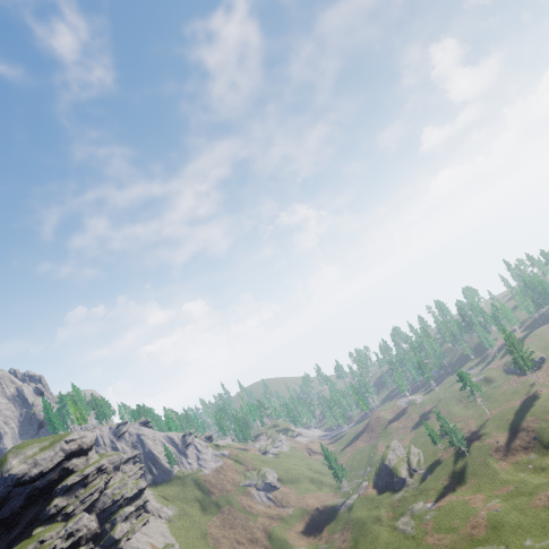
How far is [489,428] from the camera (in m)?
72.7

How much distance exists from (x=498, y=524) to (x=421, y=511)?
16.2 meters

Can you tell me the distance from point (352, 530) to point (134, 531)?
42839mm

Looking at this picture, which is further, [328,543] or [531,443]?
[328,543]

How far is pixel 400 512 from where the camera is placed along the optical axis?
6508 cm

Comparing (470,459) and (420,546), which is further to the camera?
(470,459)

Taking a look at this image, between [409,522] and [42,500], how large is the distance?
215 ft

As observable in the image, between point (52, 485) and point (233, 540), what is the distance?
37590 millimetres

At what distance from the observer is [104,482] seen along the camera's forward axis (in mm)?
72936

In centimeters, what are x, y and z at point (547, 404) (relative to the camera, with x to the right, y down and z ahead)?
(5479, 2629, 6835)

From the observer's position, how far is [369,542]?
2413 inches

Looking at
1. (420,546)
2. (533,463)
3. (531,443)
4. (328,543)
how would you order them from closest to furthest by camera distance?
(420,546)
(533,463)
(531,443)
(328,543)

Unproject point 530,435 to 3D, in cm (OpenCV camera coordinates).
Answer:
(4864, 3066, 6463)

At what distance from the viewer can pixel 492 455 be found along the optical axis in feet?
214

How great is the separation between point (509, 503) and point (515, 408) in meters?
28.7

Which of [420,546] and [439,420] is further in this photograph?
[439,420]

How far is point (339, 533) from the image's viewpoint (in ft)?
227

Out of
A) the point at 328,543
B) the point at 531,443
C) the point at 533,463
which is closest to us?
the point at 533,463

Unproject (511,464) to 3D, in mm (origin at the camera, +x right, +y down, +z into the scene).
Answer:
(43320, 34870, 62197)

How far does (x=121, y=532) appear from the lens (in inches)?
2730

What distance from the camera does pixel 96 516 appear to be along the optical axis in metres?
70.0

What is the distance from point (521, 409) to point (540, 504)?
98.5 ft

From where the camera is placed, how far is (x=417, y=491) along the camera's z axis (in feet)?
221
